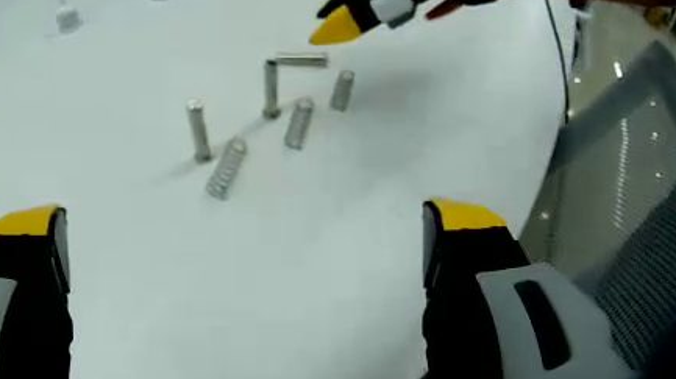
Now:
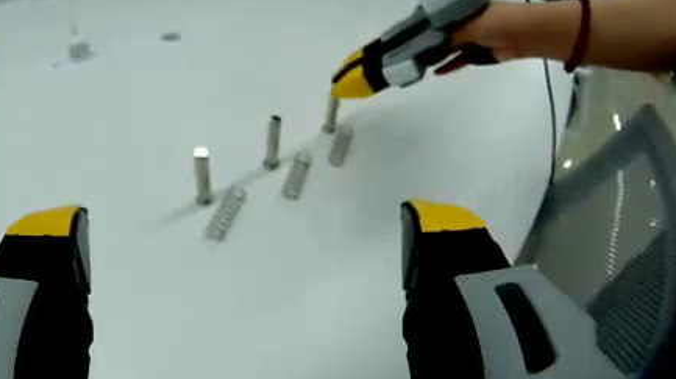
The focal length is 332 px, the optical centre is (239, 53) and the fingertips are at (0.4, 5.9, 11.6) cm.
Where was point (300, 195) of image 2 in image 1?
[303, 144]
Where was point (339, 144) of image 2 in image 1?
[341, 88]
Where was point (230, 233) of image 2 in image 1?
[232, 189]
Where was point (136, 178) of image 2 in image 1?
[131, 140]
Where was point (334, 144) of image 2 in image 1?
[336, 88]
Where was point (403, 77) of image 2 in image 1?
[395, 8]
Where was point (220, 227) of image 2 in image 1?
[221, 183]
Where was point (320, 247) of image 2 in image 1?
[329, 198]
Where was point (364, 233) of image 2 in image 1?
[373, 181]
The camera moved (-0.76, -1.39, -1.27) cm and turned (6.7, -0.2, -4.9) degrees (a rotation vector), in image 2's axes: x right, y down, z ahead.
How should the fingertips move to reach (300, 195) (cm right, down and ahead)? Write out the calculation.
In image 1: (303, 144)
Lens distortion: small
Without the rotation = (303, 144) rotated by (-6.7, 0.2, 4.9) degrees = (297, 193)
Disparity in x = 297 − 300 = -3 px, too small to triangulate
Depth by eye ≈ 27.8 cm
Right of the camera ≈ 5.6 cm
Down from the camera ≈ 12.9 cm
From the fingertips = (right, down, depth) − fingertips = (5.6, 12.9, 27.8) − (0.4, 5.9, 11.6) = (5.2, 7.0, 16.2) cm
If I closed now, would that point be between the fingertips? no
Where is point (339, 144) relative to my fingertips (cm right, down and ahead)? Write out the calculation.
In image 1: (341, 88)
Lens distortion: small
Without the rotation = (341, 88) rotated by (-6.7, 0.2, 4.9) degrees = (339, 137)
Disparity in y = 137 − 144 = -7 px, too small to triangulate
Depth by eye ≈ 32.9 cm
Right of the camera ≈ 10.6 cm
Down from the camera ≈ 9.6 cm
From the fingertips = (right, down, depth) − fingertips = (10.6, 9.6, 32.9) − (0.4, 5.9, 11.6) = (10.2, 3.7, 21.3) cm
If I closed now, would that point be between the fingertips? no
